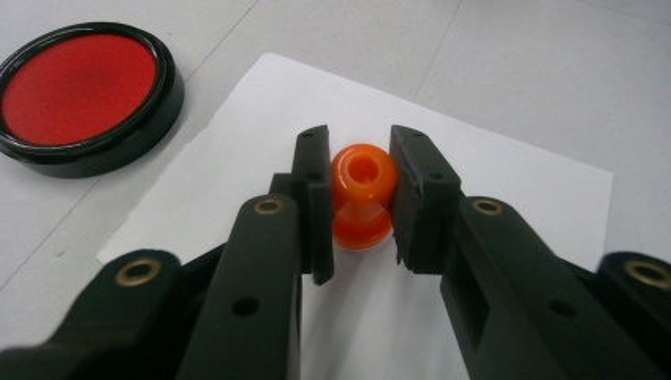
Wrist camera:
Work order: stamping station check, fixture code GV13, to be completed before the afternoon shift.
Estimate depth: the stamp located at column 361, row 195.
9.6 cm
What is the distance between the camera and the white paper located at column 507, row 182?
12.5 cm
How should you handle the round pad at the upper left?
Hold the rim, avoid touching the pad.
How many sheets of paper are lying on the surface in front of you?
There is one sheet of paper.
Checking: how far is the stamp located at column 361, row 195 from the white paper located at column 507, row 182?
6.3 cm
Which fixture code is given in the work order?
The fixture code is GV13.
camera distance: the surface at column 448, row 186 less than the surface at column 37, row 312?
Yes
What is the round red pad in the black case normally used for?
It is normally used to put ink on a stamp or seal.
